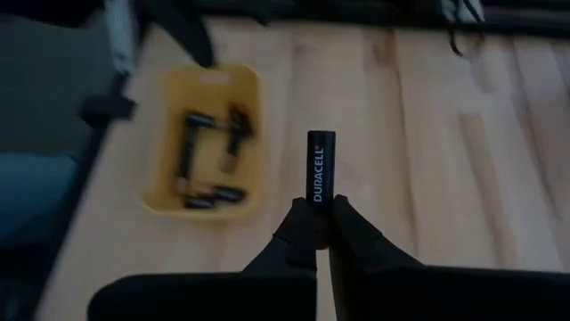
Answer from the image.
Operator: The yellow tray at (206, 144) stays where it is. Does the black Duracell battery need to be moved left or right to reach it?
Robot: left
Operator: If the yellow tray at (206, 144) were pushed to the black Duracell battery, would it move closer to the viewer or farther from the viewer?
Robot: closer
